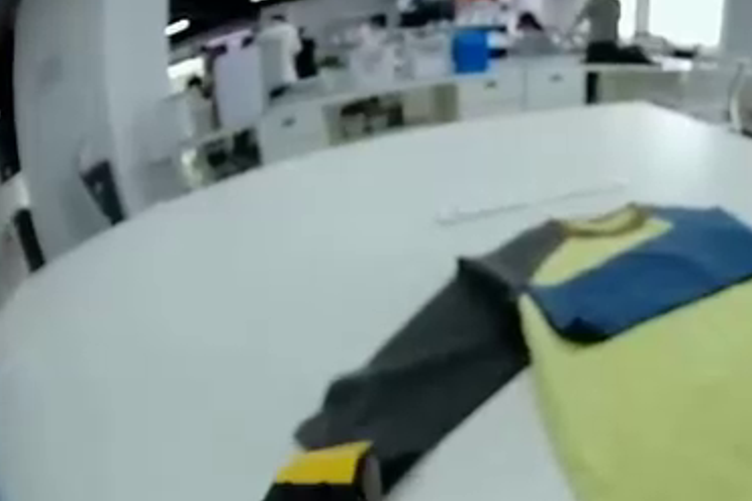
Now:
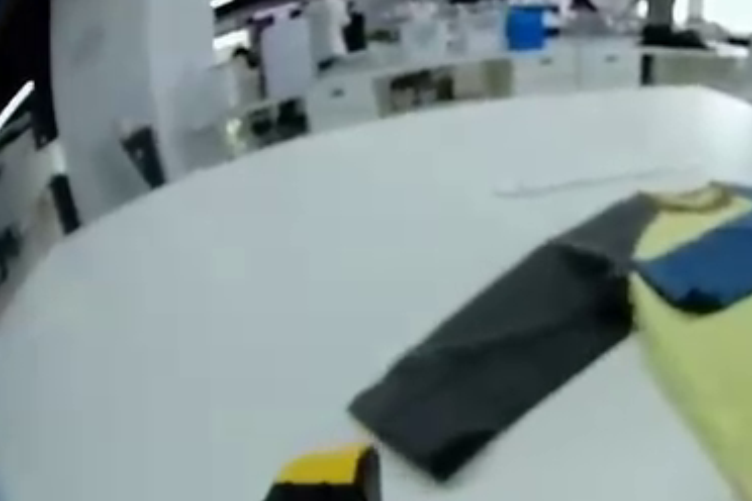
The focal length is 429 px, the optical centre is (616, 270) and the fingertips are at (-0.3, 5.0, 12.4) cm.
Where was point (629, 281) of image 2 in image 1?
[521, 311]
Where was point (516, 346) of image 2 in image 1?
[435, 371]
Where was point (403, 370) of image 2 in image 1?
[333, 399]
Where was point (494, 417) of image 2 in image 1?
[417, 440]
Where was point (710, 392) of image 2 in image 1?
[584, 427]
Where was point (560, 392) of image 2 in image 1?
[475, 416]
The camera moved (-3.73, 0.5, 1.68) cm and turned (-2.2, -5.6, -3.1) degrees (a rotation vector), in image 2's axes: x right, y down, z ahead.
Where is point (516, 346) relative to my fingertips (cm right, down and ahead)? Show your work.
Match in image 1: (435, 371)
Lens distortion: too large to triangulate
Depth by eye: about 29.8 cm
Right of the camera: about -7.2 cm
Down from the camera: about 5.5 cm
Offset = (right, down, depth) - fingertips = (-7.2, 5.5, 29.8) - (-0.3, 5.0, 12.4) = (-6.9, 0.5, 17.4) cm
Would closing now pinch that exact spot? no
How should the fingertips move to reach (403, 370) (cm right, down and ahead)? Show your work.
Match in image 1: (333, 399)
Lens distortion: too large to triangulate
Depth by eye: about 26.6 cm
Right of the camera: about -14.8 cm
Down from the camera: about 7.0 cm
Offset = (right, down, depth) - fingertips = (-14.8, 7.0, 26.6) - (-0.3, 5.0, 12.4) = (-14.5, 2.0, 14.2) cm
Would closing now pinch that exact spot? no
